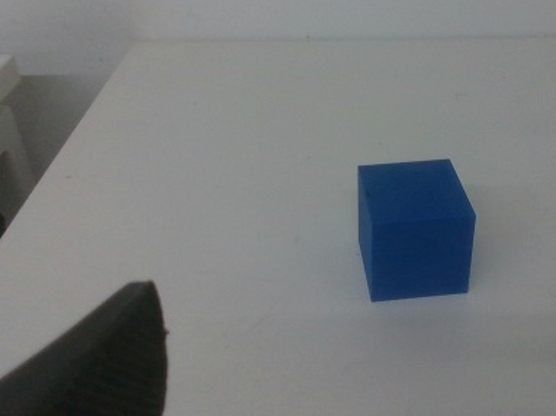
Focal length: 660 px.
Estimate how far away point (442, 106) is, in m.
0.521
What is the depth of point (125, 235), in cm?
38.9
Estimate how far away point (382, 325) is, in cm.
32.3
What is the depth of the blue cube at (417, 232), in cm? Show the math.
Actual span ≈ 6.8 cm
Edge pixels: (411, 163), (423, 296)
Span in pixels = √((423 − 411)² + (296 − 163)²) = 134 px
Distance from the camera = focal length × actual span ÷ span in pixels = 660 × 6.8 ÷ 134 = 33.5 cm
